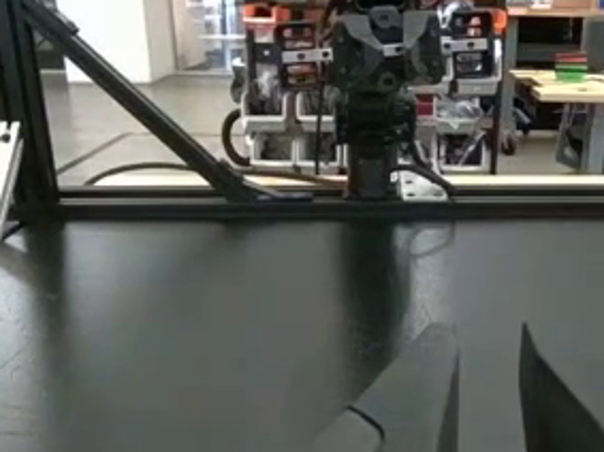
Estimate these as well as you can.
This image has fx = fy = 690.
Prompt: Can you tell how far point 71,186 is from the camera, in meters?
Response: From the lens, point 71,186 is about 0.832 meters away.

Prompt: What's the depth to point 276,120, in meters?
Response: The range from the camera to point 276,120 is 2.329 meters.

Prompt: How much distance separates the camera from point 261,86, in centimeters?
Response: Along the camera's viewing axis, point 261,86 is 236.9 centimeters out.

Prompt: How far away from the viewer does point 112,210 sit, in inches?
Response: The z-distance from the camera to point 112,210 is 30.9 inches.

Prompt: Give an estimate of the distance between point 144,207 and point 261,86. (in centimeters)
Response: In the real scene, point 144,207 and point 261,86 are separated by 165.1 centimeters, point to point.

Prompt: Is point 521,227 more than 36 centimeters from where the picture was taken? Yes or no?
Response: Yes

